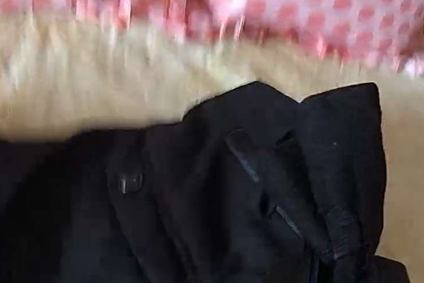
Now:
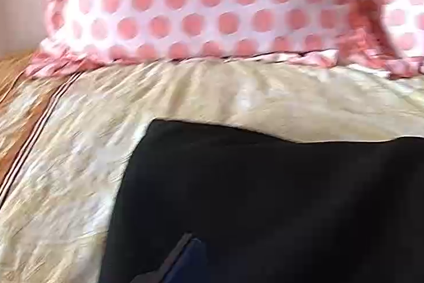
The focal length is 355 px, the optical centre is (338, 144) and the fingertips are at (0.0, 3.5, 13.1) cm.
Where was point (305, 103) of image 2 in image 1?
[75, 76]
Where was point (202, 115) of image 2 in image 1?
out of view
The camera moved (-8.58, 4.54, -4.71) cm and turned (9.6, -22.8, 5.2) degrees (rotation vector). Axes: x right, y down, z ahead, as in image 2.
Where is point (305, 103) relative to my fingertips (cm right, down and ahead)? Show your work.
Match in image 1: (75, 76)
Lens distortion: too large to triangulate
Depth by eye: about 36.7 cm
Right of the camera = (x - centre x) * depth / focal length = (305 - 338) * 36.7 / 355 = -3.4 cm
Down from the camera = (y - centre y) * depth / focal length = (103 - 144) * 36.7 / 355 = -4.2 cm
Offset = (right, down, depth) - fingertips = (-3.4, -4.2, 36.7) - (0.0, 3.5, 13.1) = (-3.4, -7.7, 23.6) cm
Between the fingers? no
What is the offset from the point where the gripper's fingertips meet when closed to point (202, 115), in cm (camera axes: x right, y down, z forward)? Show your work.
Match in image 1: out of view, so can't triangulate
Depth by eye: about 31.9 cm
Right of the camera: about -12.9 cm
Down from the camera: about -2.7 cm
Offset = (right, down, depth) - fingertips = (-12.9, -2.7, 31.9) - (0.0, 3.5, 13.1) = (-12.9, -6.2, 18.8) cm
Between the fingers? no
